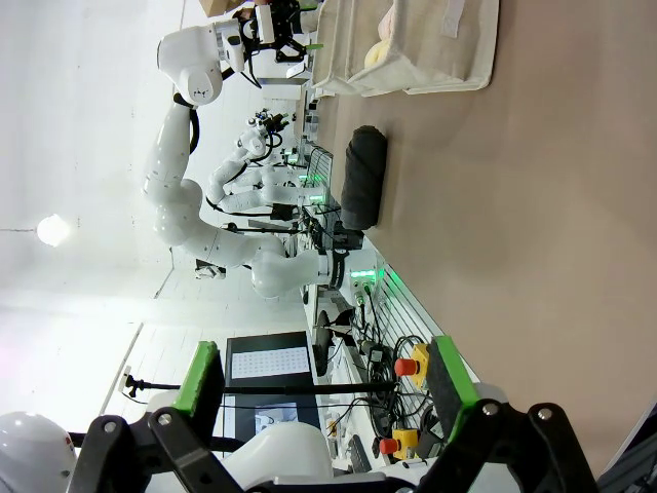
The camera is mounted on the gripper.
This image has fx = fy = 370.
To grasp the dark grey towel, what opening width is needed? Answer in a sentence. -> The width of the dark grey towel is 7.7 centimeters.
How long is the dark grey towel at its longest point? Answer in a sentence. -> The span of the dark grey towel along its longest direction is 21.6 centimeters.
